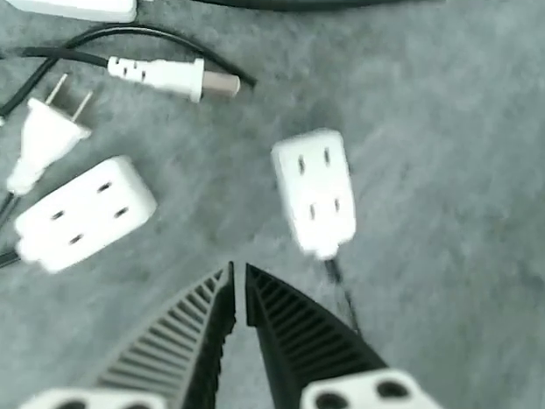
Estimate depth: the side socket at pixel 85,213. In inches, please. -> Somewhere near 6.4 in.
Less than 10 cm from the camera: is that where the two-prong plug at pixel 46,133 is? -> No.
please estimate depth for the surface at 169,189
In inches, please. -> Its depth is about 7.1 in.
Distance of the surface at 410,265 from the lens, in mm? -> 220 mm.
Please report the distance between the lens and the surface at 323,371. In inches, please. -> 3.2 in.
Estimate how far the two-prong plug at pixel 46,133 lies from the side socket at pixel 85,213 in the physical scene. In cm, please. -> Around 3.4 cm, point to point.
